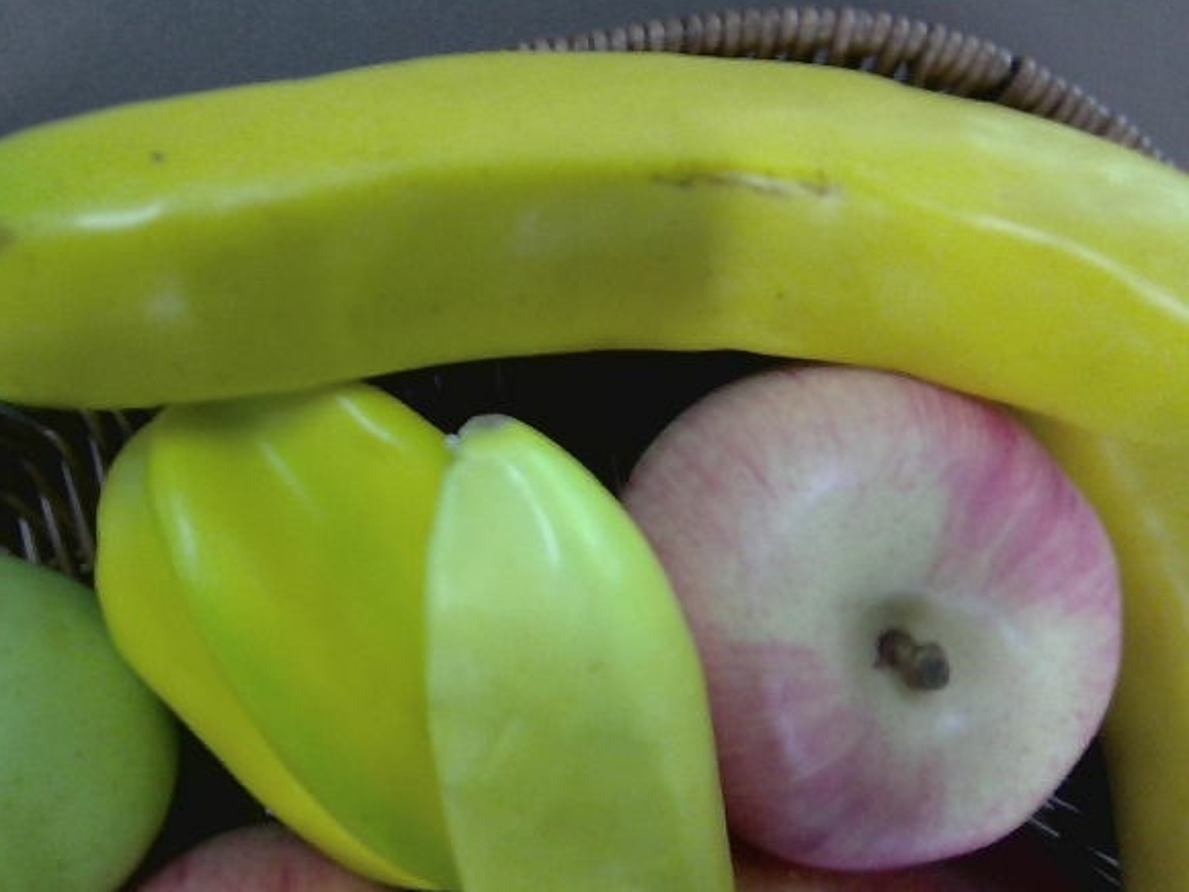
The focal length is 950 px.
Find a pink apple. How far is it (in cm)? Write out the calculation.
Pixel: (880, 614)
Opposite edges: (817, 367), (975, 849)
Apparent span = sqrt((975 - 817)**2 + (849 - 367)**2) = 507 px
Real span ~ 7.4 cm
Depth = focal length * real span / apparent span = 950 * 7.4 / 507 = 13.9 cm
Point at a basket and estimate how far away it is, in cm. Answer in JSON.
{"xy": [800, 33], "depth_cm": 15.2}
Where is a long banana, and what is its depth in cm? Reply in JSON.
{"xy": [554, 226], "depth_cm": 11.7}
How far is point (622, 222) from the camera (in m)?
0.118
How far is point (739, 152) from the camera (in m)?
0.117
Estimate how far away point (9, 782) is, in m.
0.134
